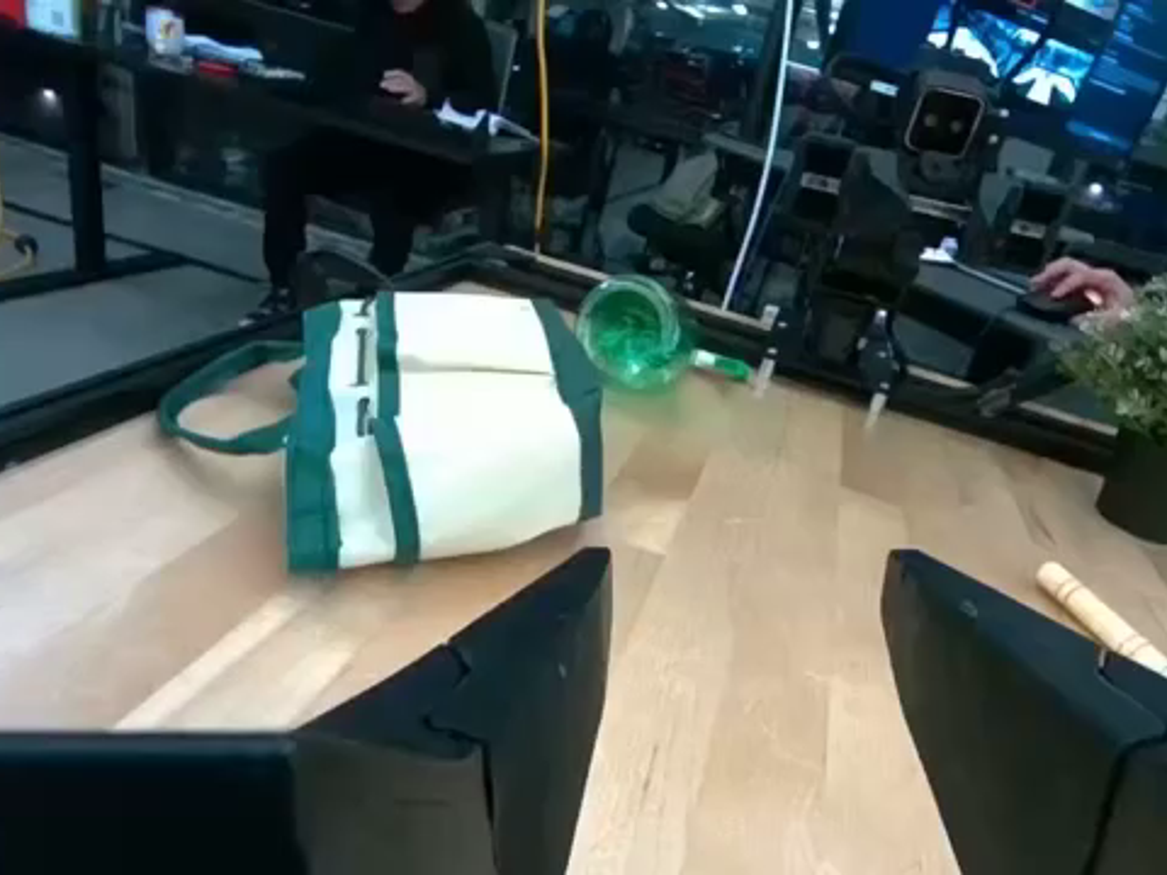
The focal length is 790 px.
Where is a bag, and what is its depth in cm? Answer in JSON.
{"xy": [441, 433], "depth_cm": 35.3}
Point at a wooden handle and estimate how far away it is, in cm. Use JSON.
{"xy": [1068, 591], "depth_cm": 47.9}
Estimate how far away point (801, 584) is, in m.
0.437
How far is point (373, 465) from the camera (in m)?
0.345
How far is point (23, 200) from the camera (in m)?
3.159
